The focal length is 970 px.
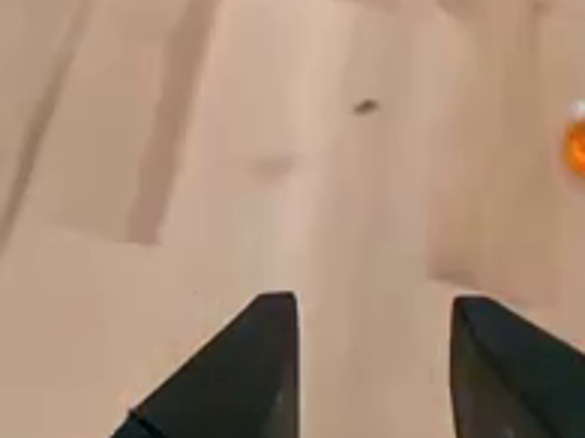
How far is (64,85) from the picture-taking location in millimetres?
324

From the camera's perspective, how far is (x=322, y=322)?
0.978ft

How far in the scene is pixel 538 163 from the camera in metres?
0.361

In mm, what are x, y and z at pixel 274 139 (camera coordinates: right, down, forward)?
(-6, -28, 335)

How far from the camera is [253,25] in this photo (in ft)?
1.191

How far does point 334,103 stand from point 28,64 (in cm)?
10.8

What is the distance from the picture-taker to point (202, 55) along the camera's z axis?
348 millimetres

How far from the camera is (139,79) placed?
33.4 cm

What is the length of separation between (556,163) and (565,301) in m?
0.061

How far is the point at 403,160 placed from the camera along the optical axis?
0.344 meters

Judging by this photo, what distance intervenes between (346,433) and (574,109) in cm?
17.5

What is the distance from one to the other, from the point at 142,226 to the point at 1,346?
0.057 meters

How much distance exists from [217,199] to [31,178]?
5.9cm

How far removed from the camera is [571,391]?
3.19 inches

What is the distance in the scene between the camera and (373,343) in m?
0.298

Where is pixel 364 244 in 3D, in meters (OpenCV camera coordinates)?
(0.024, 0.008, 0.319)

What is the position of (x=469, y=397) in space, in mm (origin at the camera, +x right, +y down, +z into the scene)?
(18, 18, 98)

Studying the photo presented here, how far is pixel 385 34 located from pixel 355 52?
0.018m
